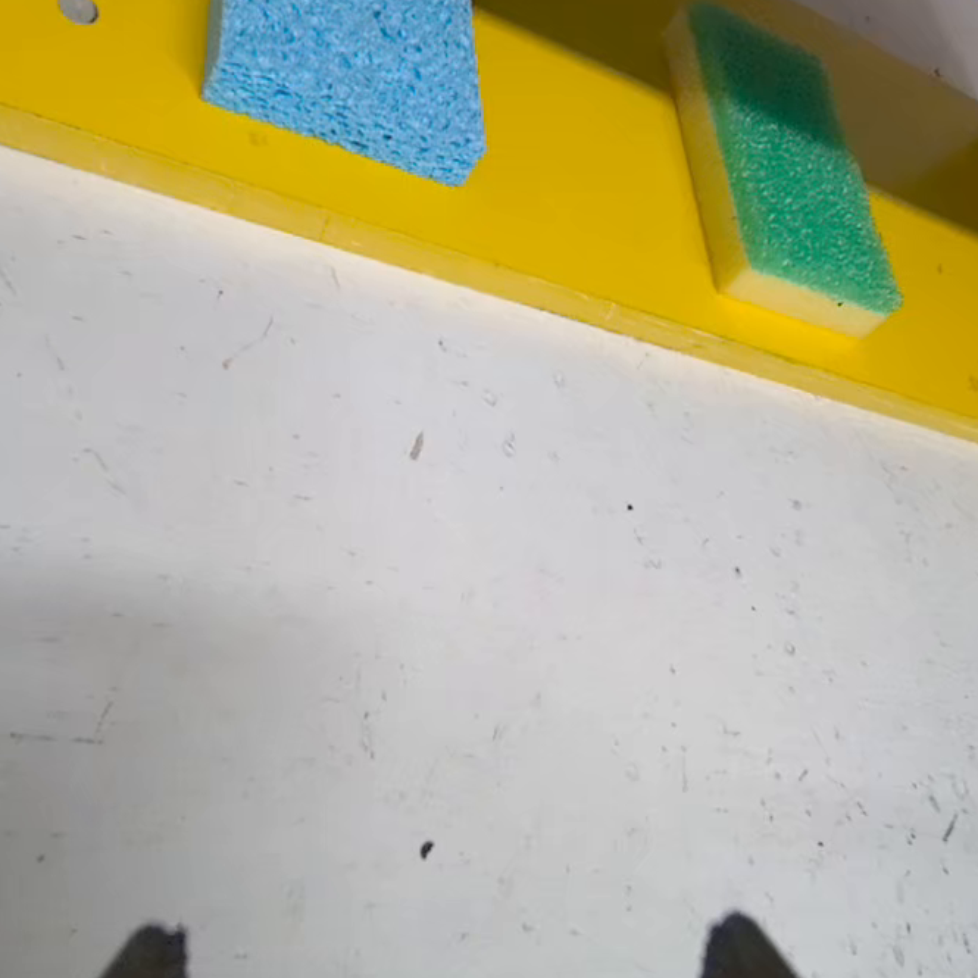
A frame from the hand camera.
If someone viewed this photo upside down, would the blue sponge at (x=343, y=8) look higher than the bright green foam sponge at (x=774, y=168) to them?
no
Seen through the front of a slide of this image, which side holds the bright green foam sponge at (x=774, y=168), left or right?
right
In which direction, rightward or leftward from the camera, would a sideways sweep of the bright green foam sponge at (x=774, y=168) bring it into contact with the blue sponge at (x=343, y=8)?
leftward
